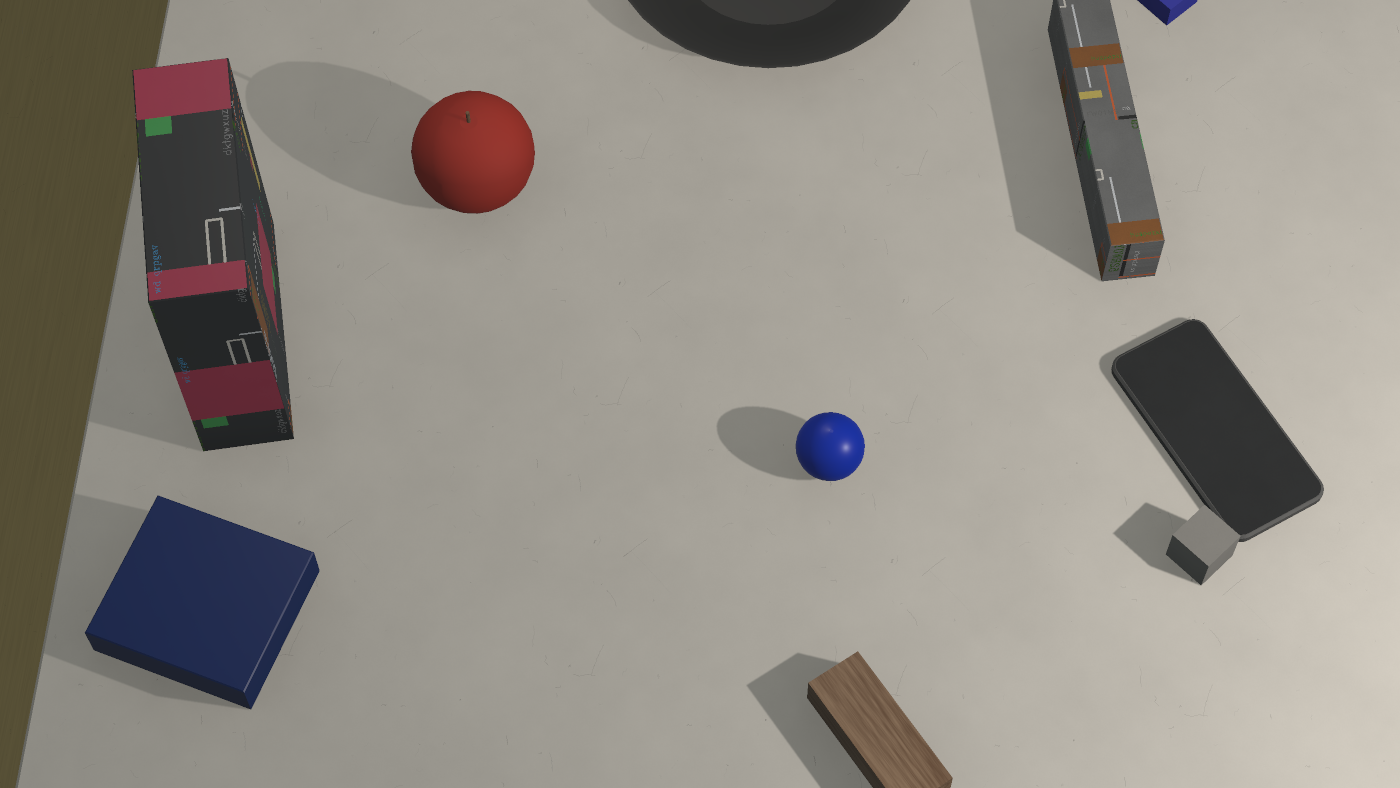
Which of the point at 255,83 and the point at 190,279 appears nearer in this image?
the point at 190,279

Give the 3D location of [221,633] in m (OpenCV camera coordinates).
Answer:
(-0.285, 0.142, 1.650)

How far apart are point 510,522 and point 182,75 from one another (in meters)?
0.336

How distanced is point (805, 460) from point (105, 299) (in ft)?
4.013

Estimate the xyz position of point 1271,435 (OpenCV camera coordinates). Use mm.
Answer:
(357, 26, 1731)

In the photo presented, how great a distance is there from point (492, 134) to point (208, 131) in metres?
0.211

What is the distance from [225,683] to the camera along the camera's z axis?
64.37 inches

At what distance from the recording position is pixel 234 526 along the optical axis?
5.517 ft

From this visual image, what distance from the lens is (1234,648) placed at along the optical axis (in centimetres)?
167.4

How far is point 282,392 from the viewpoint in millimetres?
1702

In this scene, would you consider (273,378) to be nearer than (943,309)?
Yes

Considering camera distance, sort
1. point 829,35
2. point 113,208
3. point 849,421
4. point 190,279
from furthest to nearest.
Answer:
point 113,208, point 829,35, point 849,421, point 190,279

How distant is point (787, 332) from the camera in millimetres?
1775

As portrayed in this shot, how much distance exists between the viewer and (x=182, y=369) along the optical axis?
164.0 centimetres

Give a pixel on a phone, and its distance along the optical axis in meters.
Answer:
(1217,429), 1.733 meters

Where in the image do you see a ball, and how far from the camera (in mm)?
[830, 446], 1692 mm

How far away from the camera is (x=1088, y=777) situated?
5.371 feet

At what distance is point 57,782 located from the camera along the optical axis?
1.638 metres

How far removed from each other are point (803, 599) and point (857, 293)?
0.217m
